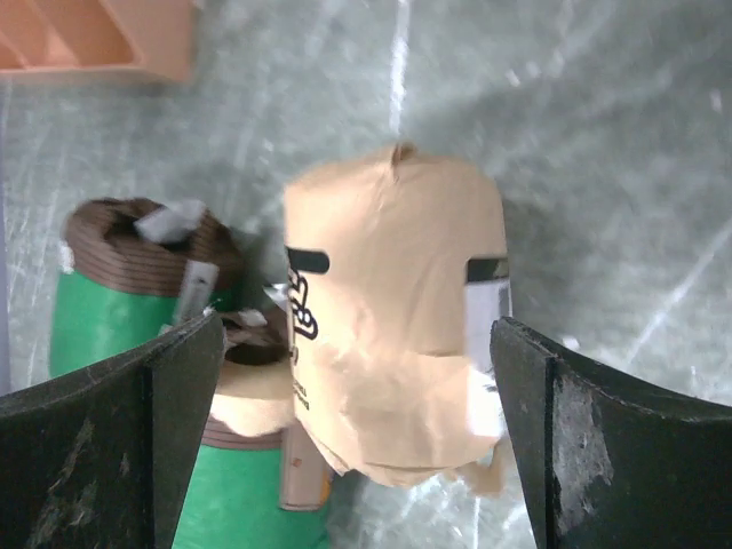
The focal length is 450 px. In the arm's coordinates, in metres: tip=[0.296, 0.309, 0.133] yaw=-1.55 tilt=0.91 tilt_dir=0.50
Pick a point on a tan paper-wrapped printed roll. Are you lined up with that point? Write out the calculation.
Tan paper-wrapped printed roll: pixel (395, 237)
Going straight down, the gripper lands at: (399, 310)
Offset right in the picture ≈ -0.002 m
Offset up in the picture ≈ 0.027 m
Picture right, in the arm's axes = (cos(yaw), sin(yaw)) = (cos(-1.55), sin(-1.55)) = (0.021, -1.000)
Picture up, in the arm's axes = (-sin(yaw), cos(yaw)) = (1.000, 0.021)
Move = offset right × picture right + offset up × picture up = -0.002 × (0.021, -1.000) + 0.027 × (1.000, 0.021) = (0.027, 0.003) m
New position = tip + move = (0.296, 0.309) + (0.027, 0.003) = (0.323, 0.312) m
Distance to move = √(0.027² + 0.003²) = 0.027 m
Lined up (within 0.02 m)? 0.027 ≥ 0.02, so no
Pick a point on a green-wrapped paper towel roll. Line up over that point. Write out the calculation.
Green-wrapped paper towel roll: pixel (120, 283)
Going straight down, the gripper lands at: (399, 310)
Offset right in the picture ≈ -0.191 m
Offset up in the picture ≈ -0.003 m
Picture right, in the arm's axes = (cos(yaw), sin(yaw)) = (cos(-1.55), sin(-1.55)) = (0.021, -1.000)
Picture up, in the arm's axes = (-sin(yaw), cos(yaw)) = (1.000, 0.021)
Move = offset right × picture right + offset up × picture up = -0.191 × (0.021, -1.000) + (-0.003) × (1.000, 0.021) = (-0.007, 0.191) m
New position = tip + move = (0.296, 0.309) + (-0.007, 0.191) = (0.289, 0.500) m
Distance to move = √((-0.007)² + 0.191²) = 0.191 m
Lined up already (within 0.02 m)? 0.191 ≥ 0.02, so no
